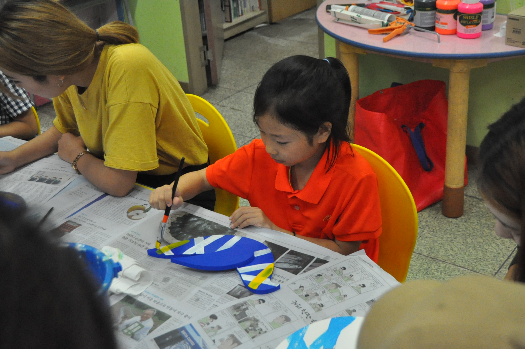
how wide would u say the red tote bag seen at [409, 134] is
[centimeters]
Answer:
Around 39.8 cm, I'd say.
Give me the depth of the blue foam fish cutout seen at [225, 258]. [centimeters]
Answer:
The depth is 139.0 cm.
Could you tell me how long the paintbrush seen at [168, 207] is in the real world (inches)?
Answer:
I'd put the paintbrush seen at [168, 207] at 7.5 in.
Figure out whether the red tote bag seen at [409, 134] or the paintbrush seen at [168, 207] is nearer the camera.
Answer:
Going with the paintbrush.
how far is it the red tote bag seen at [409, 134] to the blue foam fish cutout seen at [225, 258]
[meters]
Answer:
They're about 1.169 m apart.
